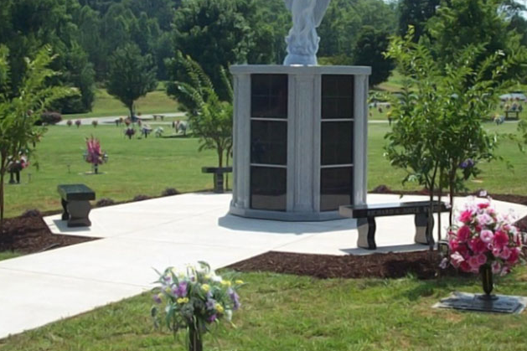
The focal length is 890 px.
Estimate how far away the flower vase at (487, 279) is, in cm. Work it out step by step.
Edge pixels: (485, 263), (489, 299)
Real size ≈ 38.6 cm
Size in the image = √((489 - 485)² + (299 - 263)²) = 36 px
Depth = focal length · real size / size in the image = 890 · 38.6 / 36 = 954.3 cm
